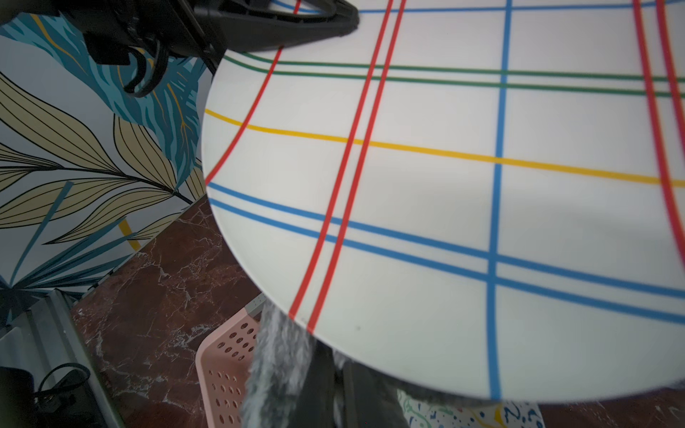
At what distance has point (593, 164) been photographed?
0.296 feet

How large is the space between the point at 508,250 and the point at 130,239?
706 millimetres

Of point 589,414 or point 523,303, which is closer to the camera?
point 523,303

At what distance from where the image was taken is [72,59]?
0.40 m

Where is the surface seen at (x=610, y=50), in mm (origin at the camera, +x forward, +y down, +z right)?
(106, -66, 121)

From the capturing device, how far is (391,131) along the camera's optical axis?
114 millimetres

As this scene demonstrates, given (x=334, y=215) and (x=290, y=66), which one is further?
(x=290, y=66)

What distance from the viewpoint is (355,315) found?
8.5 cm

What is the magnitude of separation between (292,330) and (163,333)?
413 millimetres

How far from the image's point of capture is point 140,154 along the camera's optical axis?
1.690 ft

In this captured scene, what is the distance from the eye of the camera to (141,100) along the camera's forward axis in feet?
1.60

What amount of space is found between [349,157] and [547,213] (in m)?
0.08

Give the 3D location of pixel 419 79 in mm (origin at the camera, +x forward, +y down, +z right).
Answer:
(122, -62, 42)

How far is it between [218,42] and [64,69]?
469mm

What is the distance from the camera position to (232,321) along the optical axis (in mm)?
278

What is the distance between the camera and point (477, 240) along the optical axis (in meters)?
0.09

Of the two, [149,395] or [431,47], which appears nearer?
[431,47]
